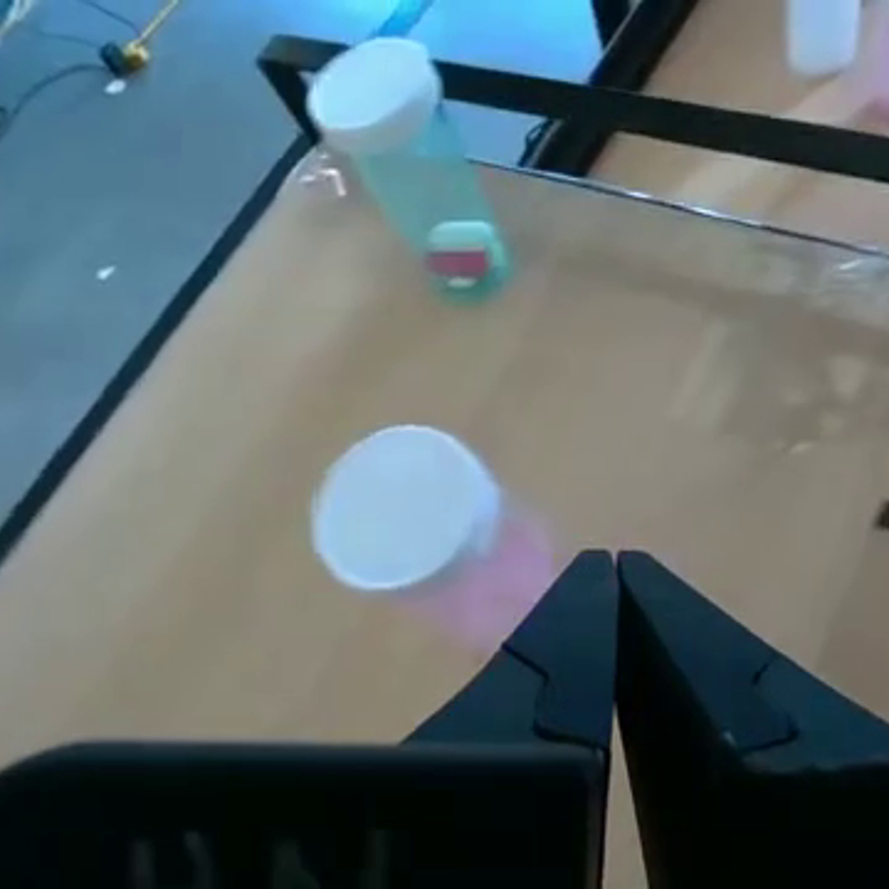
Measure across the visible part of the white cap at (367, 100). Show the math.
Actual size ≈ 2.7 cm
Edges: (319, 125), (433, 67)
Apparent size = √((433 − 319)² + (125 − 67)²) = 128 px
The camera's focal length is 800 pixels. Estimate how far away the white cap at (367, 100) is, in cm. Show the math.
Depth = focal length × actual size ÷ apparent size = 800 × 2.7 ÷ 128 = 16.9 cm
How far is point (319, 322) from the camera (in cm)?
22.5
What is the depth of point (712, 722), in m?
0.062
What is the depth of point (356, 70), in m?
0.169
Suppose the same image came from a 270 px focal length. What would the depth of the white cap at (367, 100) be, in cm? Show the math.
Depth = focal length × actual size ÷ apparent size = 270 × 2.7 ÷ 128 = 5.7 cm
